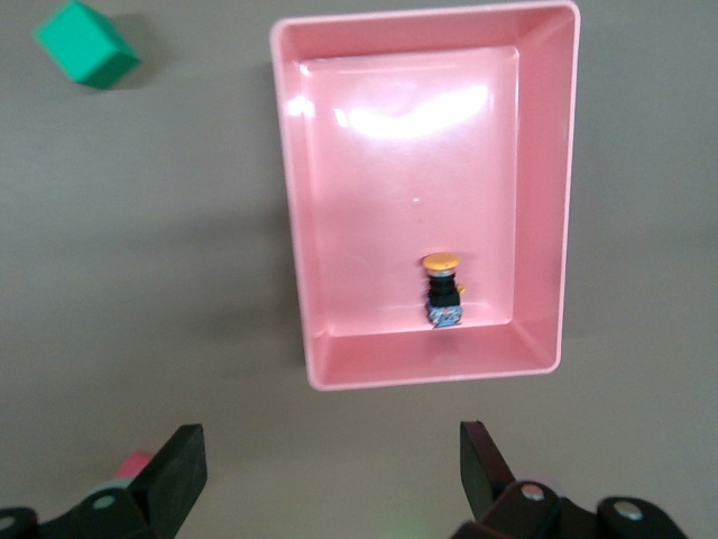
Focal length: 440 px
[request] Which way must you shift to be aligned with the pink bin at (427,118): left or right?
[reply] right
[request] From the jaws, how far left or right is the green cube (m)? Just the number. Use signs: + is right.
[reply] -0.234
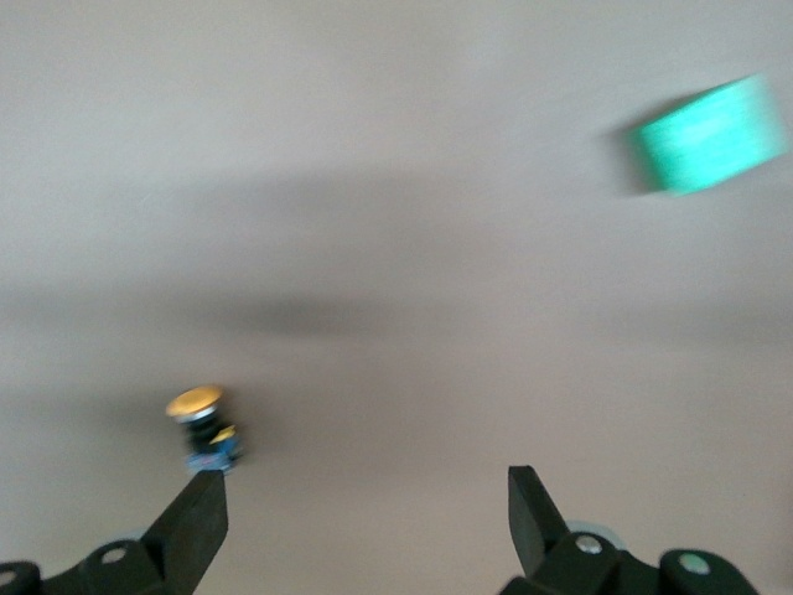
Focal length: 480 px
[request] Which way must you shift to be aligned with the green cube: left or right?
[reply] right
